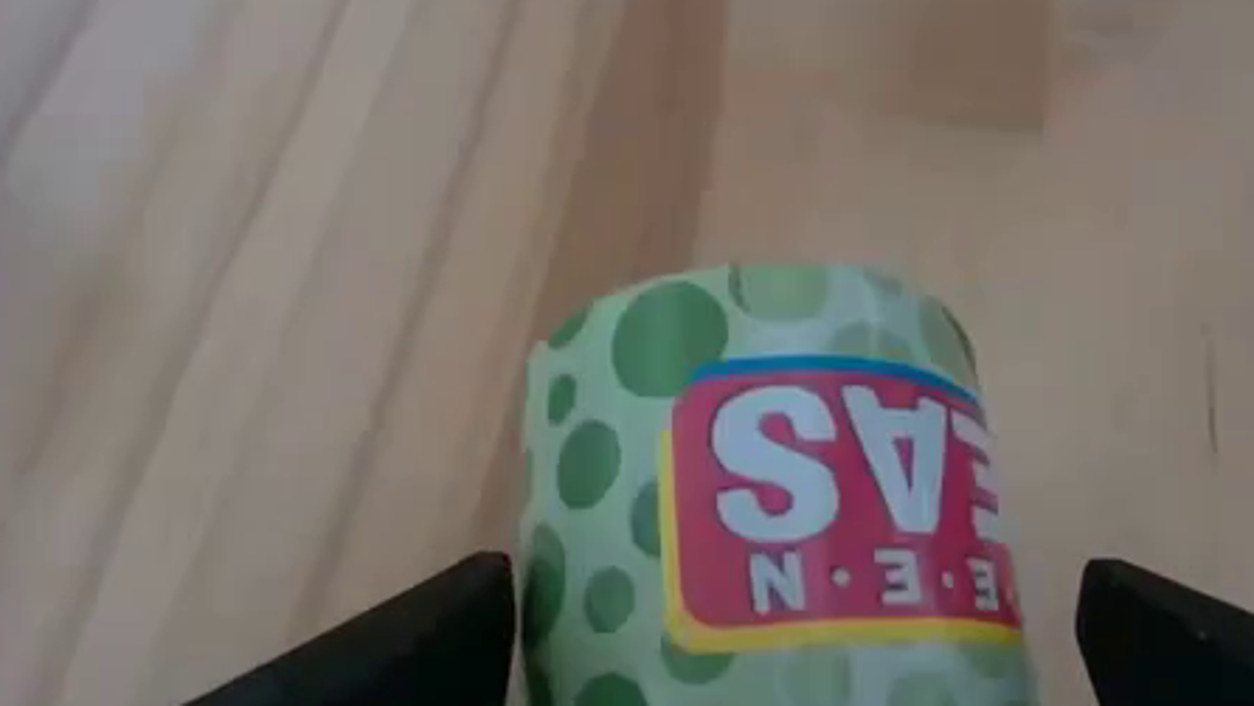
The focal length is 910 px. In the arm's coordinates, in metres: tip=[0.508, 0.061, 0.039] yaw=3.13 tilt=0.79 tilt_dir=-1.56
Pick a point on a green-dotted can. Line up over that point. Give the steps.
Green-dotted can: at (785, 555)
Where the gripper would land: (818, 609)
Gap right in the picture ≈ -0.004 m
Gap up in the picture ≈ -0.002 m
Picture right, in the arm's axes = (cos(yaw), sin(yaw)) = (cos(3.13), sin(3.13)) = (-1.000, 0.012)
Picture up, in the arm's axes = (-sin(yaw), cos(yaw)) = (-0.012, -1.000)
Move = gap right · picture right + gap up · picture up = -0.004 · (-1.000, 0.012) + (-0.002) · (-0.012, -1.000) = (0.004, 0.002) m
Target = tip + move = (0.508, 0.061) + (0.004, 0.002) = (0.512, 0.063) m
Length of the move = √(0.004² + 0.002²) = 0.004 m
Lined up already (within 0.02 m)? 0.004 < 0.02, so yes
